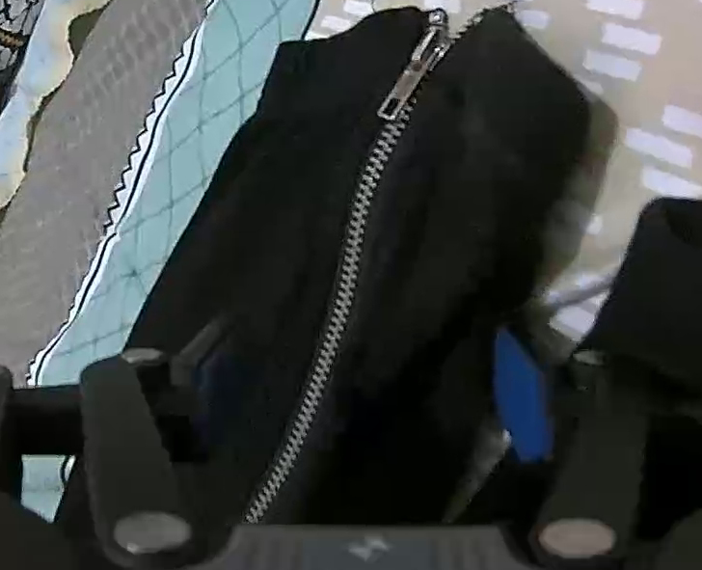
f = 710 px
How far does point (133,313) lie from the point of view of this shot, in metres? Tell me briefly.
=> The distance between the lens and point (133,313) is 0.289 m.
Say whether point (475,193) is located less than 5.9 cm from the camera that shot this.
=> no
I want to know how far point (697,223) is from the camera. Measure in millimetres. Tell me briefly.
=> From the lens, point (697,223) is about 114 mm away.
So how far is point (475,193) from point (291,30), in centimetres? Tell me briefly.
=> The estimated distance from point (291,30) to point (475,193) is 14.6 cm.
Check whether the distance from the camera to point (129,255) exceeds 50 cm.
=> no
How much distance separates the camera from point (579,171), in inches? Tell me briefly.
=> The range from the camera to point (579,171) is 5.8 in.
